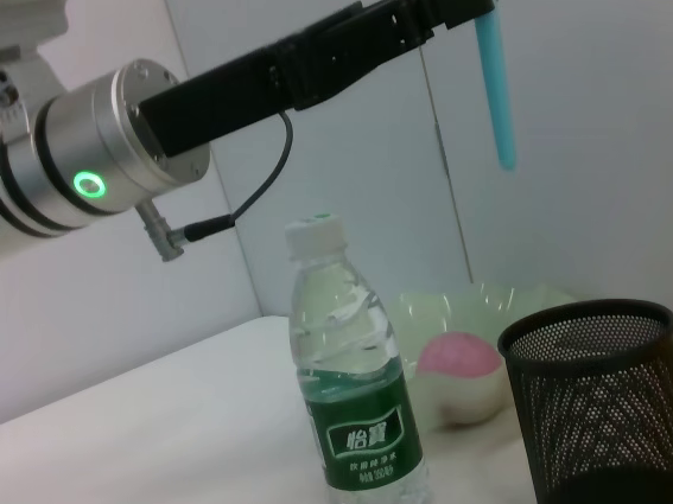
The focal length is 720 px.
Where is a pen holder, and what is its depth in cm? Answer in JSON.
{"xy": [595, 367], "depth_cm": 30.9}
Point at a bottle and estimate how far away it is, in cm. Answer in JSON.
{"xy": [347, 361], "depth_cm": 38.4}
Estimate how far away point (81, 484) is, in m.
0.572
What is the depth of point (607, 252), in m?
0.560
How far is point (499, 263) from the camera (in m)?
0.647
